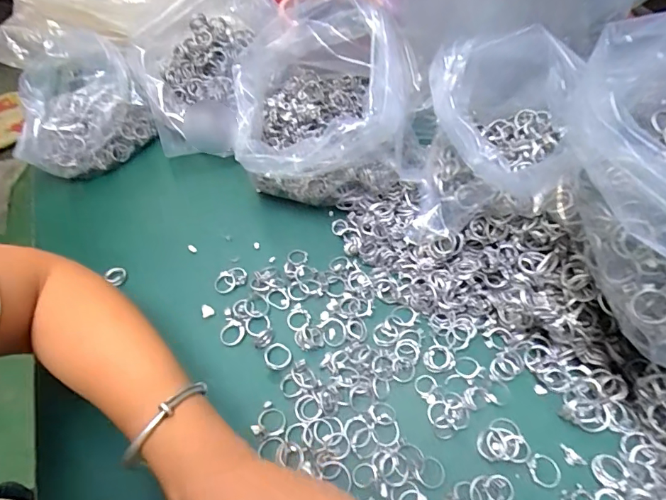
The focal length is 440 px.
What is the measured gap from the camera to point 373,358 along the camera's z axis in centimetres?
36.4

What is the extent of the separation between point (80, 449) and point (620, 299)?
1.284ft

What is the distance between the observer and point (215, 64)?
1.719ft

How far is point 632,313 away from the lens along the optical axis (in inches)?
10.07

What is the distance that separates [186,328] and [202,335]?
1.8 cm

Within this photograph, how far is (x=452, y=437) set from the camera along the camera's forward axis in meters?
0.33

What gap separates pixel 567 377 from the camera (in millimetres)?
347

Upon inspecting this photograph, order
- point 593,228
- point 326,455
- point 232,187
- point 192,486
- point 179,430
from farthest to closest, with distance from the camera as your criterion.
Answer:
1. point 232,187
2. point 326,455
3. point 593,228
4. point 179,430
5. point 192,486

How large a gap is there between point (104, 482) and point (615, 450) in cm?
36.9

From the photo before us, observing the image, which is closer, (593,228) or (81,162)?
(593,228)

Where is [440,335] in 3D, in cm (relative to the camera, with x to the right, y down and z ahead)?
(9.3, 7.4, 38.0)

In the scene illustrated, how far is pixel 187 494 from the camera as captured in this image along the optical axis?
22.1 cm

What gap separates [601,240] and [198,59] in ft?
1.53

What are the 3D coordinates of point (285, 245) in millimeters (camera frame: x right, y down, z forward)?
(-49, -4, 449)

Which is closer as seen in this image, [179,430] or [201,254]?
[179,430]

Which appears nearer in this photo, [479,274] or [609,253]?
[609,253]

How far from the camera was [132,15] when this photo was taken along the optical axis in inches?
23.20

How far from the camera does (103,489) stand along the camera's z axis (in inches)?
12.45

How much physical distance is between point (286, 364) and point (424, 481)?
0.14m

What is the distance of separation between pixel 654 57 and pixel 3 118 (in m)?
2.09

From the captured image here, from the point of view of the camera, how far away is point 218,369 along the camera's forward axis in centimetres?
36.7

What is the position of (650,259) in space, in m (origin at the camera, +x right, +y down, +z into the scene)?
(0.180, 0.005, 0.248)

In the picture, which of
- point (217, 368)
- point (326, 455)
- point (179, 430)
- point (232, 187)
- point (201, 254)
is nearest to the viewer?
point (179, 430)
